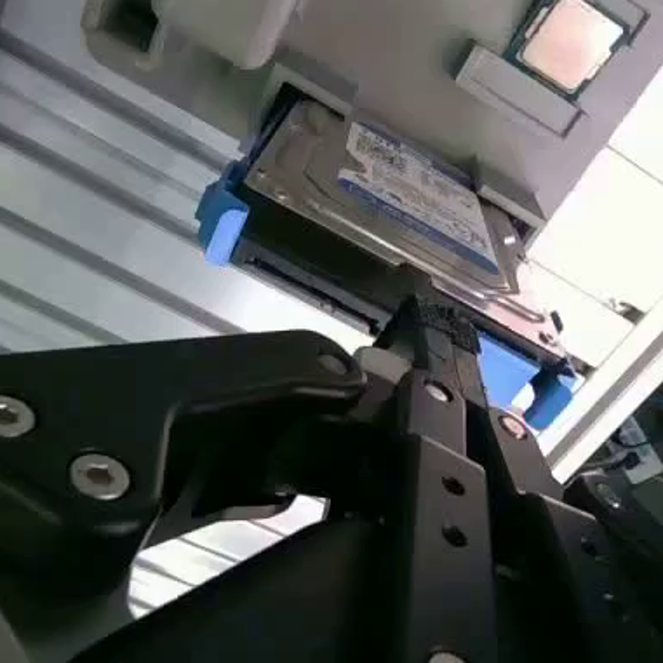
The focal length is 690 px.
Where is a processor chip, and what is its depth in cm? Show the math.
Location: (569, 39)
Opposite edges: (532, 18), (601, 66)
Size in the image = sqrt((601 - 532)**2 + (66 - 18)**2) = 84 px
True size ~ 3.4 cm
Depth = focal length * true size / size in the image = 690 * 3.4 / 84 = 27.9 cm
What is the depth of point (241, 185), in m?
0.18
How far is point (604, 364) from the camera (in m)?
0.38
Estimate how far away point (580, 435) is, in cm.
40.8
